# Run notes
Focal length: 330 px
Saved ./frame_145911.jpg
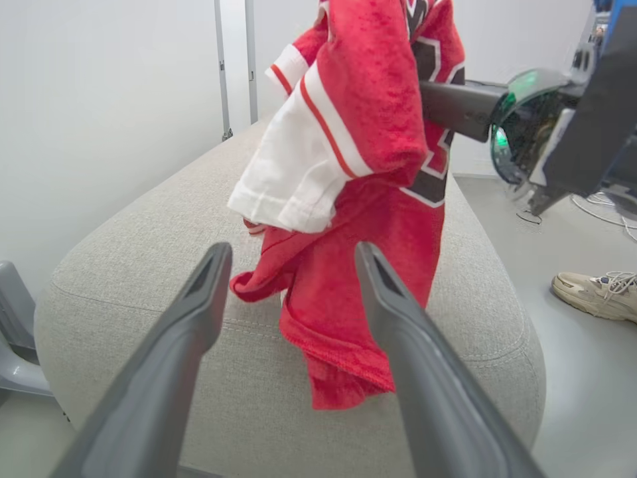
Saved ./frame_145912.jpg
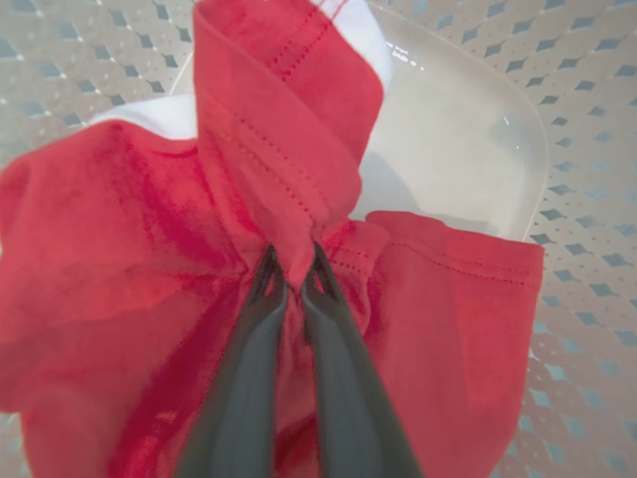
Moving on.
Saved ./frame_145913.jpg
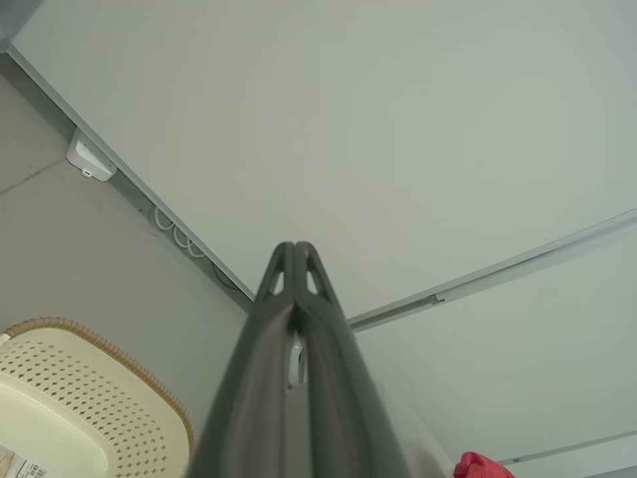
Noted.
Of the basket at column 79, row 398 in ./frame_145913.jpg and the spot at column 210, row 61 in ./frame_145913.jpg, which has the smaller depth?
The basket at column 79, row 398 in ./frame_145913.jpg
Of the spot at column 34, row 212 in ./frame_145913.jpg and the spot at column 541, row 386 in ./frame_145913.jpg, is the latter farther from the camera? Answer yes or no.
Yes
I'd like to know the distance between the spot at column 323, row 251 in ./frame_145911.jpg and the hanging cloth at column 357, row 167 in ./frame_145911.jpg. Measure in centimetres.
About 7.0 centimetres
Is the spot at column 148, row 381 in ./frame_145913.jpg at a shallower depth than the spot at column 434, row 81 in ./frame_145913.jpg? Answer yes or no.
Yes
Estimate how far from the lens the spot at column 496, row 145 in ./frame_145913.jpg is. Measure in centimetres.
About 64.2 centimetres
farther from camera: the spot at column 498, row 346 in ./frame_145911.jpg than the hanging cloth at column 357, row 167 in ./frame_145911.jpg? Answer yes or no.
Yes
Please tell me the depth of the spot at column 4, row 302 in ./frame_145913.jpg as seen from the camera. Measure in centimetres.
About 43.0 centimetres
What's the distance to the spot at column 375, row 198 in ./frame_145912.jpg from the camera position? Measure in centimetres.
About 16.4 centimetres
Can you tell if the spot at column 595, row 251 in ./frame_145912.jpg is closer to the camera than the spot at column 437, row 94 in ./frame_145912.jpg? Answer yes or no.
Yes
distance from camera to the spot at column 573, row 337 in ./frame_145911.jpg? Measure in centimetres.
About 75.4 centimetres
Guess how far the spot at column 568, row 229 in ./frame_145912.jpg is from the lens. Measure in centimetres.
About 14.1 centimetres
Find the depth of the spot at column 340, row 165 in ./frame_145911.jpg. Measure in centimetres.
About 15.0 centimetres
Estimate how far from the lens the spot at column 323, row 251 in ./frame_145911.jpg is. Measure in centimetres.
About 20.2 centimetres
